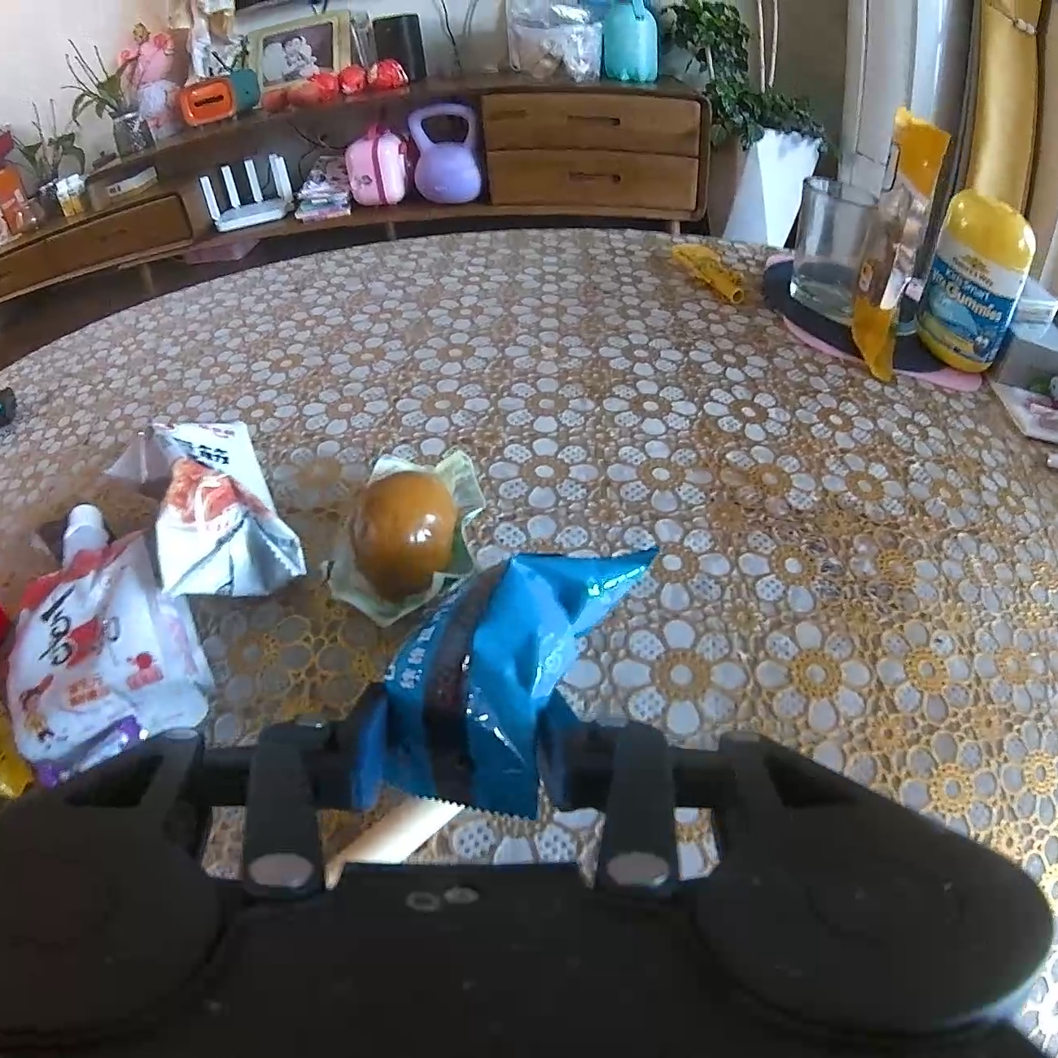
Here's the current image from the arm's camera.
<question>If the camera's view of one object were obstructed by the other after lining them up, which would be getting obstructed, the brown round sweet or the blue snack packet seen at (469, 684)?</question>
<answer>the brown round sweet</answer>
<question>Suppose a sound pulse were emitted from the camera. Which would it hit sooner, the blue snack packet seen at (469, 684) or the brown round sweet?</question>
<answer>the blue snack packet</answer>
